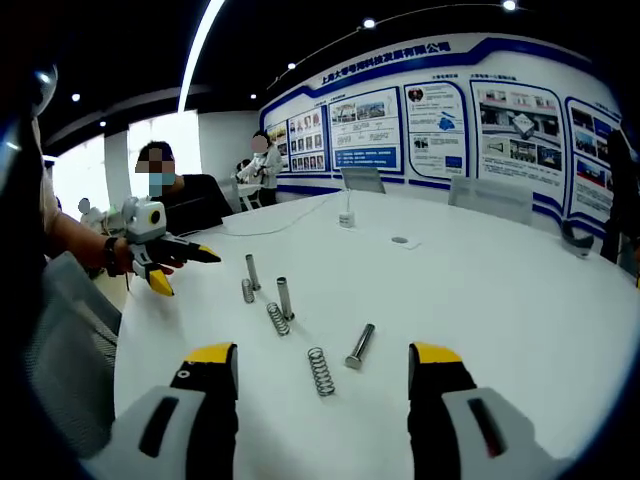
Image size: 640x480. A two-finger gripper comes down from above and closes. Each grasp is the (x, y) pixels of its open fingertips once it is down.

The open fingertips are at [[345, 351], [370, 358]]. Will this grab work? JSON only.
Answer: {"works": true}

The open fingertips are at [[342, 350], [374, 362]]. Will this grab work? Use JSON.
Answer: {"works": true}

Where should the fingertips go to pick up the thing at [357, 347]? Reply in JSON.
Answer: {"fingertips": [[348, 342], [376, 351]]}

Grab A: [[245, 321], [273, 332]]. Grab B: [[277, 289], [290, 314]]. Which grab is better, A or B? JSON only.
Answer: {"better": "B", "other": "misses"}

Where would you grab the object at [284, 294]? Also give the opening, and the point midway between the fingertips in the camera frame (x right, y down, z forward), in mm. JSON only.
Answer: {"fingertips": [[270, 298], [297, 307]], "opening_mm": 40, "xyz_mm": [-48, 66, 242]}

